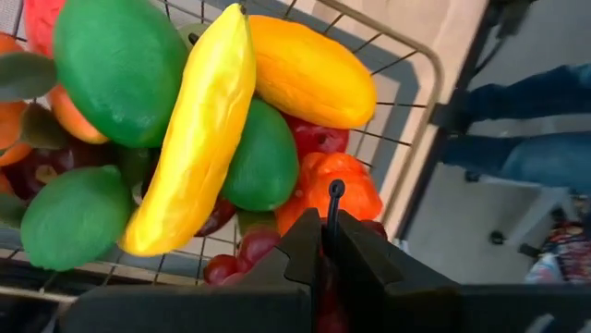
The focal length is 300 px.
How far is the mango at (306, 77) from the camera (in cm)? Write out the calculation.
Physical size ≈ 5.5 cm
Edge pixels: (292, 116), (323, 35)
Size in pixels = sqrt((323 - 292)^2 + (116 - 35)^2) = 87 px
Distance from the camera = focal length * physical size / size in pixels = 300 * 5.5 / 87 = 19.0 cm
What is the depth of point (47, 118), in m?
0.179
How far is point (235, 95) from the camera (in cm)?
14.3
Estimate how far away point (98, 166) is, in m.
0.196
